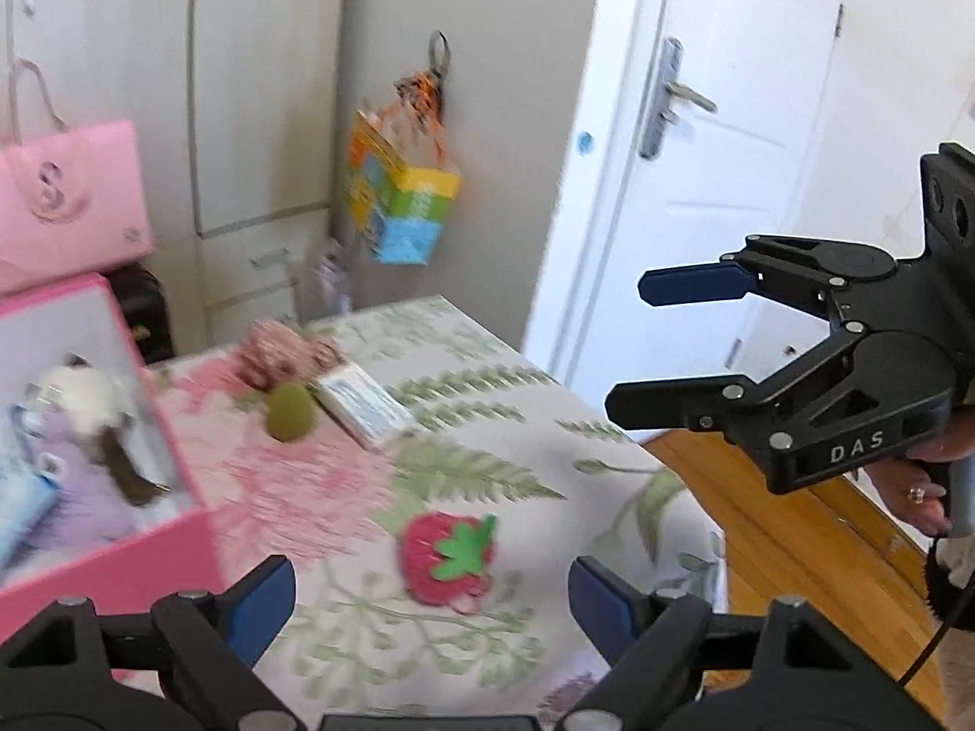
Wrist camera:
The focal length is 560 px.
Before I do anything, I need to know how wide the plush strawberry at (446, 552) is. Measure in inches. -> I'd estimate 2.2 inches.
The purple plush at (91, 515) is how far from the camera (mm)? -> About 305 millimeters.
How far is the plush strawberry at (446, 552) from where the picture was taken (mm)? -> The camera is 326 millimeters from the plush strawberry at (446, 552).
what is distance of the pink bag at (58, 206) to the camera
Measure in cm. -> It's roughly 71.5 centimeters from the lens.
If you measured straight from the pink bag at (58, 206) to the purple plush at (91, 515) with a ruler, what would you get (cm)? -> roughly 71.5 centimeters
